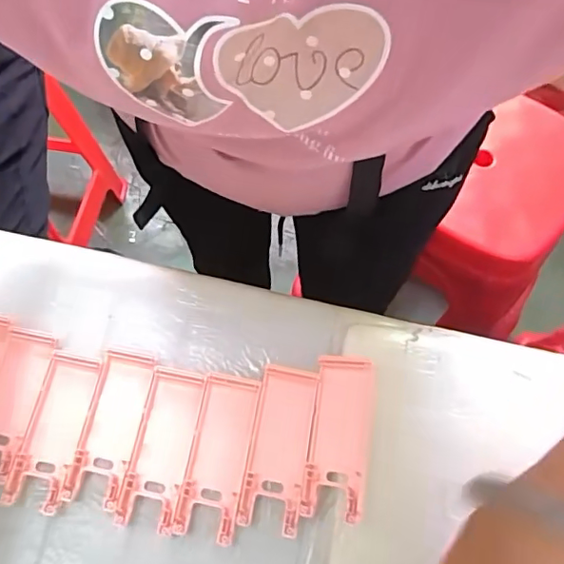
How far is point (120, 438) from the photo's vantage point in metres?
0.37

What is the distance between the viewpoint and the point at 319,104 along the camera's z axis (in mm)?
264

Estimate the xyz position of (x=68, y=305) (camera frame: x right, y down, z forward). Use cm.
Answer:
(-16.9, 1.8, 41.1)

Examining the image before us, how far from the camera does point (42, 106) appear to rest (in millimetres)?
755

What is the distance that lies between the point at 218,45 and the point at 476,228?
55.6 cm

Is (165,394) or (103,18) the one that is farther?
(165,394)

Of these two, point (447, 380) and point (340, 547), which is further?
point (447, 380)

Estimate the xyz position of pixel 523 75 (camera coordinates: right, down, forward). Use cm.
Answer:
(10.2, -8.9, 23.8)

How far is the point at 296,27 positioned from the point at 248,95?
42 mm

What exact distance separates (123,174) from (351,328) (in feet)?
3.57

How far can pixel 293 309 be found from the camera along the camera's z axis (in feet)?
1.36

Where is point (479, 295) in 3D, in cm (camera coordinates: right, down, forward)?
(25.5, 1.6, 73.3)

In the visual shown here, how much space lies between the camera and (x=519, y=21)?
8.10 inches

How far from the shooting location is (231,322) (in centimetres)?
40.7

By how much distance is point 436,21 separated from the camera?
8.34 inches

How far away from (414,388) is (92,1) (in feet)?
1.00

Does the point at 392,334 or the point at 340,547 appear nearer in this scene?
the point at 340,547

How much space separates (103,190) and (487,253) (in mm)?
847

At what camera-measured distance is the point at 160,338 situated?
40.2 centimetres

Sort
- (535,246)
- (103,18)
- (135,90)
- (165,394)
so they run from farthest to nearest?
(535,246)
(165,394)
(135,90)
(103,18)

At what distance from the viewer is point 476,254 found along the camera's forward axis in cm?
70.8

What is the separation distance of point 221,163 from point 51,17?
0.18 metres

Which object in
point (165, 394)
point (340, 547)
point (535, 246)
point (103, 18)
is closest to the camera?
point (103, 18)
